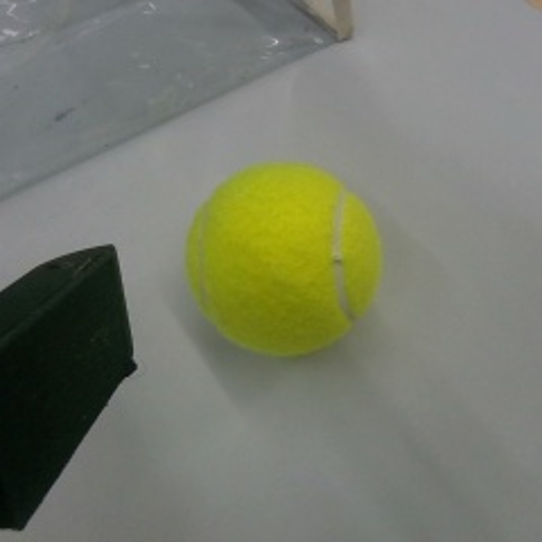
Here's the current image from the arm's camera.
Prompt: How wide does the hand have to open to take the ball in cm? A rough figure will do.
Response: 6 centimeters

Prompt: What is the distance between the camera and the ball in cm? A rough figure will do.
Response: 14 centimeters

